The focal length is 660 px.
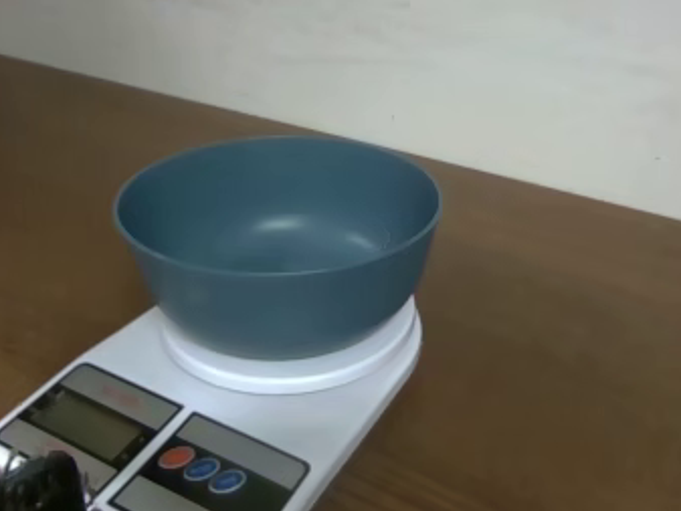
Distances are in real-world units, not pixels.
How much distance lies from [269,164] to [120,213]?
115mm

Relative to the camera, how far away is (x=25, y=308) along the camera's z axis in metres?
0.437

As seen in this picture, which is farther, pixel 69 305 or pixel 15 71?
pixel 15 71

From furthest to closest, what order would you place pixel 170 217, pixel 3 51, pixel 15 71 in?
pixel 3 51 > pixel 15 71 > pixel 170 217

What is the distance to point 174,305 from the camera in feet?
1.031

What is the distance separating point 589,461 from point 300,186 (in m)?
0.236

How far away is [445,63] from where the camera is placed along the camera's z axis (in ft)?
2.057

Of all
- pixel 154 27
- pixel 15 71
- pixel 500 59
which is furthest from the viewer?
pixel 15 71

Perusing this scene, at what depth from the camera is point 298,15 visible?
690 millimetres

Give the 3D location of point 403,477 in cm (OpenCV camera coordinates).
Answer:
(3.1, 10.8, 31.8)

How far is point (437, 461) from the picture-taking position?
32.7cm

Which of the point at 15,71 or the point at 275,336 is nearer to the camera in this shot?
the point at 275,336

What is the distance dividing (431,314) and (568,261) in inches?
5.44

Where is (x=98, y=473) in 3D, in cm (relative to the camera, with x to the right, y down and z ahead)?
(-10.6, 9.6, 30.0)

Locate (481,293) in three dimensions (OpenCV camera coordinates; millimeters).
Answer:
(101, 27, 459)

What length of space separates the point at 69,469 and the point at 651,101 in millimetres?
565

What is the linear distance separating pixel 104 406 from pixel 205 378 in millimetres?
49

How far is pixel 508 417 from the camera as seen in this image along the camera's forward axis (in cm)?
35.4

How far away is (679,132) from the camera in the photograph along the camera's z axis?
540 mm

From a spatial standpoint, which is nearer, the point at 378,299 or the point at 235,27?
the point at 378,299

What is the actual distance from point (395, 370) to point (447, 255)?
17.6cm

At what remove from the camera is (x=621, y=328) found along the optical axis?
426 millimetres

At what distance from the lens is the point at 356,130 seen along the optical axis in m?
0.714
